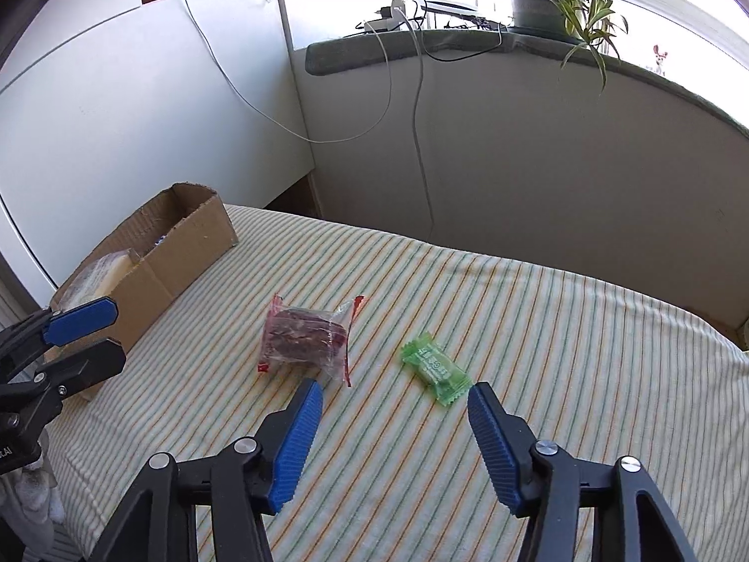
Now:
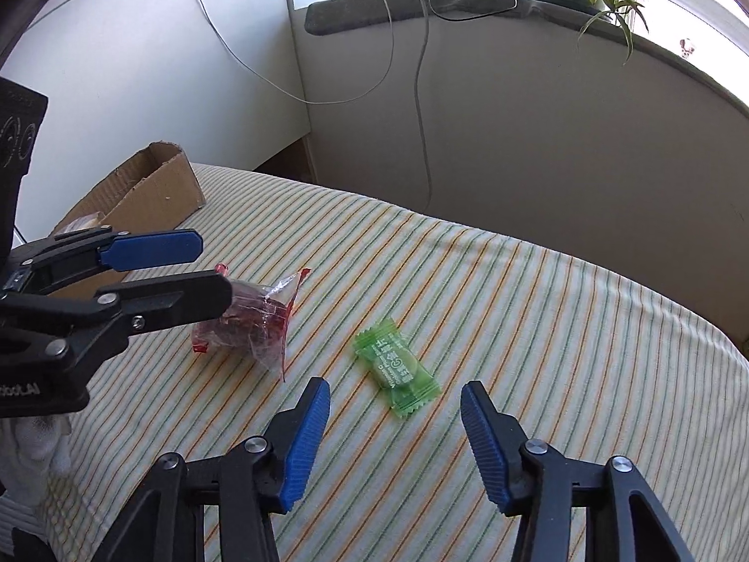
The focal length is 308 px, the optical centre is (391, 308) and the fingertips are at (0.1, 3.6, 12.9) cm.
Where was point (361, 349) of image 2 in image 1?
[407, 357]
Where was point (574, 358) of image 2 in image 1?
[572, 350]
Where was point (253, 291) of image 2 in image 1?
[317, 316]
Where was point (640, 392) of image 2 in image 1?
[628, 372]
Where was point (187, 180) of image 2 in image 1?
[222, 220]
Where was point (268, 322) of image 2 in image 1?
[332, 340]
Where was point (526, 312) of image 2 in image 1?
[531, 318]
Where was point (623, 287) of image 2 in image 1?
[608, 291]
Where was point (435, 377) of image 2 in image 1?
[467, 373]
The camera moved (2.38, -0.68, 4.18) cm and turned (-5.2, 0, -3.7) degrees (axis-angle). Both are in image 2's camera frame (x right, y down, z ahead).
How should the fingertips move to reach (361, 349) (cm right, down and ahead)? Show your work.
In image 1: (407, 357)
Lens distortion: small
With the camera's turn undone = (407, 357) rotated by (5.2, 0, 3.7) degrees = (405, 330)
Disparity in x = 405 - 361 = 44 px
Pixels from centre = 405 - 391 = 14 px
Depth = (focal length * move right - pixels from centre * move ahead) / disparity = (308 * 2.38 - 14 * 4.18) / 44 = (733.04 - 58.52) / 44 = 674.52 / 44 = 15.3 cm
Right of the camera = (x - centre x) * depth / focal length = (361 - 391) * 15.3 / 308 = -1.5 cm
Down from the camera = (y - centre y) * depth / focal length = (349 - 308) * 15.3 / 308 = 2.0 cm
Offset = (right, down, depth) - fingertips = (-1.5, 2.0, 15.3) - (0.1, 3.6, 12.9) = (-1.6, -1.6, 2.4) cm
If I closed now, would that point be between the fingertips? no
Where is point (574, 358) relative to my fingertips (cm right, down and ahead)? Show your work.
In image 1: (572, 350)
Lens distortion: too large to triangulate
Depth ~ 14.1 cm
Right of the camera ~ 9.7 cm
Down from the camera ~ 2.7 cm
Offset = (right, down, depth) - fingertips = (9.7, 2.7, 14.1) - (0.1, 3.6, 12.9) = (9.6, -0.9, 1.2) cm
If I closed now, would that point be between the fingertips? no
